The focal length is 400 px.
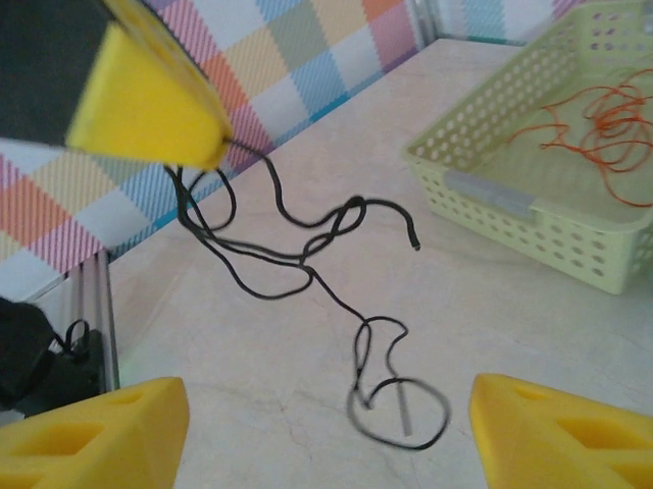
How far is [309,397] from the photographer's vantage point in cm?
33.9

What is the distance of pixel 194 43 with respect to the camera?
2.001 ft

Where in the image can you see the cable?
(322, 282)

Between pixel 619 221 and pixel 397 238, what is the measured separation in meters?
0.19

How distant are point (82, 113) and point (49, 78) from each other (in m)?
0.01

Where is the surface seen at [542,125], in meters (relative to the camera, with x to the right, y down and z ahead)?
(0.246, -0.134, 0.444)

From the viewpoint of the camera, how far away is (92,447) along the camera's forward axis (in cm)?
6.2

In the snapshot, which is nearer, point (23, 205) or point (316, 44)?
point (23, 205)

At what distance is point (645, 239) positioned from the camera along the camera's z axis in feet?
0.81

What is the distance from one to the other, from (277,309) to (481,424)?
34.7 cm

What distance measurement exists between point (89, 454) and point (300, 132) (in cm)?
66.7

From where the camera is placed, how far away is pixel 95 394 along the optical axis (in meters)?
0.43

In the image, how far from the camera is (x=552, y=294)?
0.31 m

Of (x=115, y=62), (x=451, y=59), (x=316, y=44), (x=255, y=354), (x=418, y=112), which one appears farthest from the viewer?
(x=316, y=44)

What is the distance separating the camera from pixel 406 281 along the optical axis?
1.250 ft

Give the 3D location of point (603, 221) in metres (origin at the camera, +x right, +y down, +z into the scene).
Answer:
(0.173, -0.015, 0.244)

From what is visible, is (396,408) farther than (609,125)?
No

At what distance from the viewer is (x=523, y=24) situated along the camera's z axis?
60.4 cm
